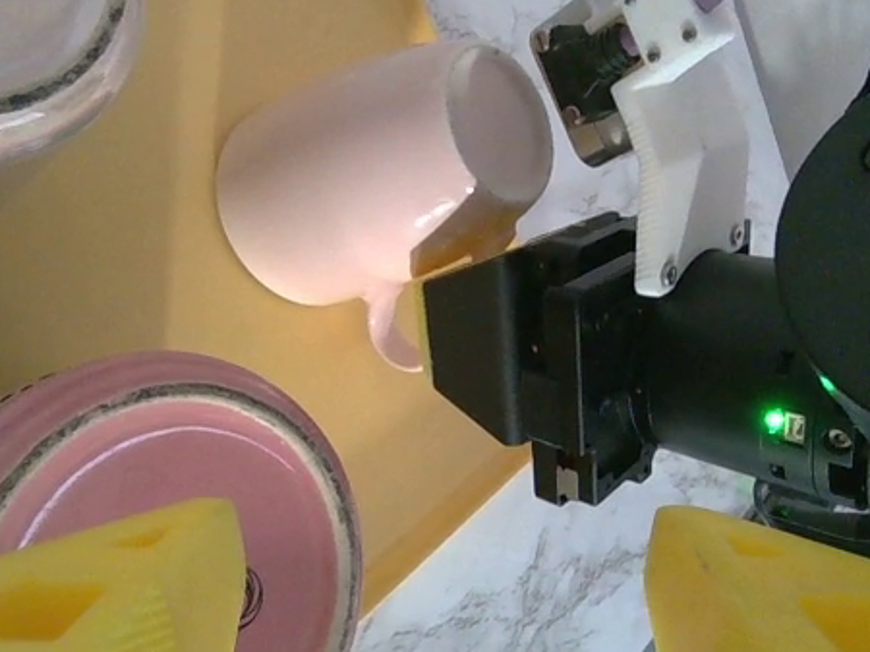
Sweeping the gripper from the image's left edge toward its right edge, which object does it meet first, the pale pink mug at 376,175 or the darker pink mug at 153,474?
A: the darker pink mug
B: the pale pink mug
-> A
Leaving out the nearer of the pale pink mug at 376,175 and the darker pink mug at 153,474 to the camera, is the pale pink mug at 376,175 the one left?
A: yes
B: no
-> A
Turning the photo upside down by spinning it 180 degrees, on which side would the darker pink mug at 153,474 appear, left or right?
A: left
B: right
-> B
